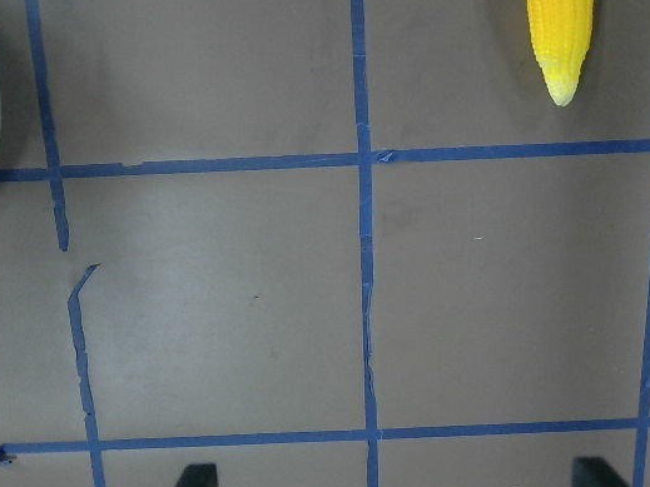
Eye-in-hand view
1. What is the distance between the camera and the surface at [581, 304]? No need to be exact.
0.47 meters or so.
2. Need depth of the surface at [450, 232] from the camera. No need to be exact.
Approximately 0.47 meters.
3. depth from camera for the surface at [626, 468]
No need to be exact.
Its depth is about 0.50 meters.
